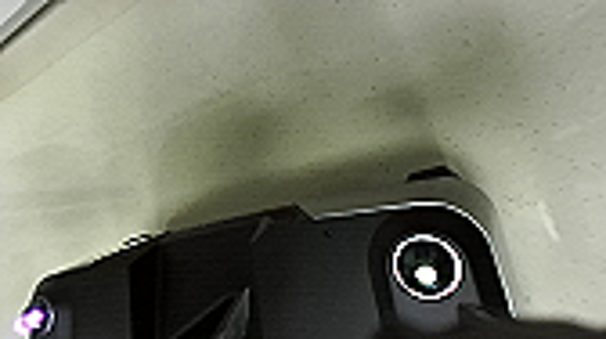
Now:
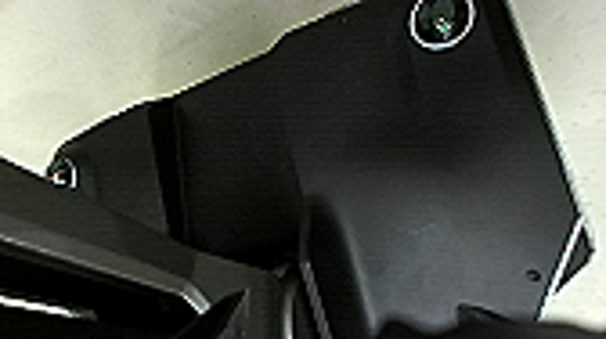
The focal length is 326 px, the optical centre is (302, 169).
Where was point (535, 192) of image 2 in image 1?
out of view
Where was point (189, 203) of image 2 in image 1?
out of view
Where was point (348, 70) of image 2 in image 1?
[323, 292]
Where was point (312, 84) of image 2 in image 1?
[285, 298]
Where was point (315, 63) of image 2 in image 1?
[290, 275]
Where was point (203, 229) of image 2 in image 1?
out of view
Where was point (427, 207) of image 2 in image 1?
out of view
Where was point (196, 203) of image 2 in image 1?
out of view
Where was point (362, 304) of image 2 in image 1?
out of view
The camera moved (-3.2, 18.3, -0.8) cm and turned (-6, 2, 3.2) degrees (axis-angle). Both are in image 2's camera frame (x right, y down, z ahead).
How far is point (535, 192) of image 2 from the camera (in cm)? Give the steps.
In image 1: out of view, so can't triangulate
Depth by eye ≈ 27.1 cm
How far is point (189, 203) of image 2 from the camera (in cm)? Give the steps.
In image 1: out of view, so can't triangulate
Depth by eye ≈ 44.9 cm
